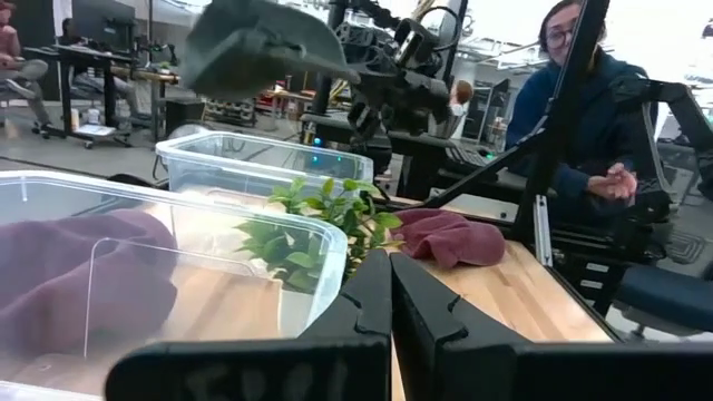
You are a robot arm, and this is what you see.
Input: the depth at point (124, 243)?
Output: 28.3 centimeters from the camera.
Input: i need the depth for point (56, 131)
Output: The depth is 305.8 centimeters.
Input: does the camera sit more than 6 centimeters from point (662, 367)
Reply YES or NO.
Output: NO.
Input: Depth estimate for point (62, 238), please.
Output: Close to 27.2 centimeters.
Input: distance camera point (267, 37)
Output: About 36.3 centimeters.
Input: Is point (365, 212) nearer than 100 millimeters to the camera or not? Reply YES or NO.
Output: NO.
